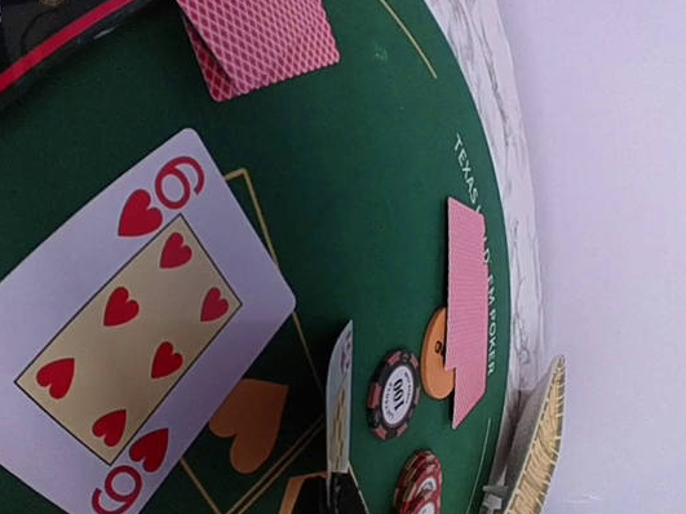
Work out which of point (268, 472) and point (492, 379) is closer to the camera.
point (268, 472)
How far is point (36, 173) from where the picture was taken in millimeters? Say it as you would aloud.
seventy-five millimetres
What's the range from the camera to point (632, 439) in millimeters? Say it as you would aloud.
four hundred thirty-five millimetres
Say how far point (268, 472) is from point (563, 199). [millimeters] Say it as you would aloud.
three hundred eighty millimetres
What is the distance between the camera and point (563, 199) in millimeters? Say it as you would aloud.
three hundred ninety-six millimetres
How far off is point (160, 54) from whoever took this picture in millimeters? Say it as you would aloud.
ninety-seven millimetres
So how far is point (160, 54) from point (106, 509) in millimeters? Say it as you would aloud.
one hundred thirteen millimetres
